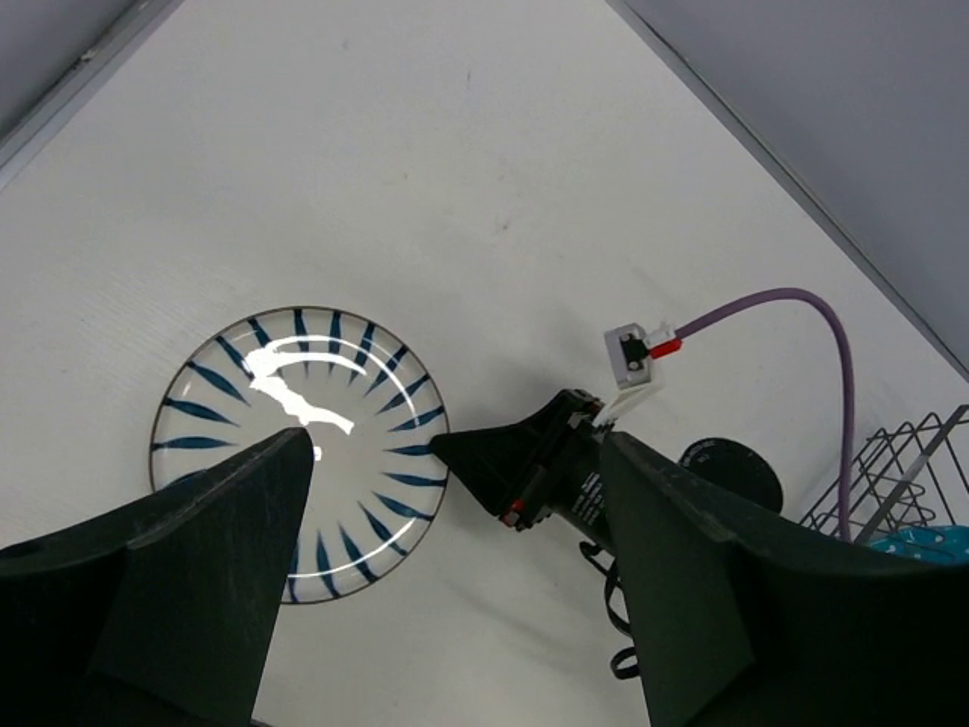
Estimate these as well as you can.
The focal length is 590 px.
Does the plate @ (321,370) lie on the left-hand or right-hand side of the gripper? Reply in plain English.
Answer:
left
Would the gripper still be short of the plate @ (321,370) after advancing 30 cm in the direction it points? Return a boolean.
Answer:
False
